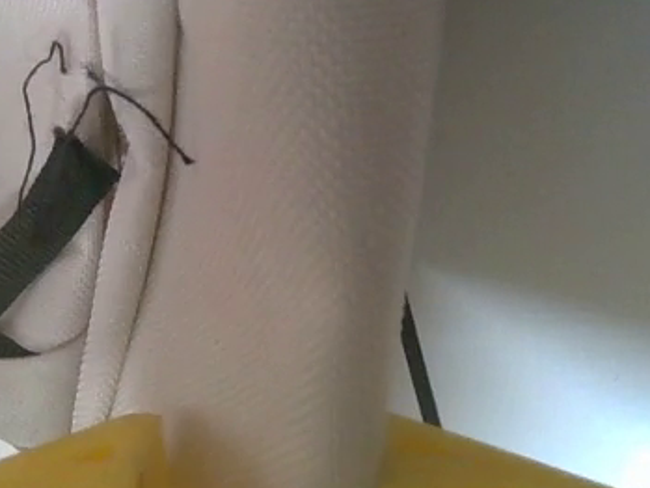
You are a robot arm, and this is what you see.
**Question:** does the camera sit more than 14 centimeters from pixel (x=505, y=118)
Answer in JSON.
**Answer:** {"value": false}

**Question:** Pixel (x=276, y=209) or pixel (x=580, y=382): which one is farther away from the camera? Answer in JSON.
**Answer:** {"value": "pixel (x=580, y=382)"}

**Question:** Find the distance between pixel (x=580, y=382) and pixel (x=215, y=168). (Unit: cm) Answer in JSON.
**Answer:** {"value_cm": 6.3}

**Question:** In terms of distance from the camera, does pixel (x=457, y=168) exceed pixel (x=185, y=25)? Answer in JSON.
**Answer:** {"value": true}

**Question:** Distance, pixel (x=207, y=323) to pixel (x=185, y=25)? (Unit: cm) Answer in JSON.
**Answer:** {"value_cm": 3.5}

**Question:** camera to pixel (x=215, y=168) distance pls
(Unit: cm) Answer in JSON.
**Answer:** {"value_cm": 8.0}

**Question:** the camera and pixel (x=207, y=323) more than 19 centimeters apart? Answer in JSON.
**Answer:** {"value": false}

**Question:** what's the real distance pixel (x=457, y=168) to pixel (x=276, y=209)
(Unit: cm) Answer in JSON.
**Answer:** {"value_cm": 4.7}

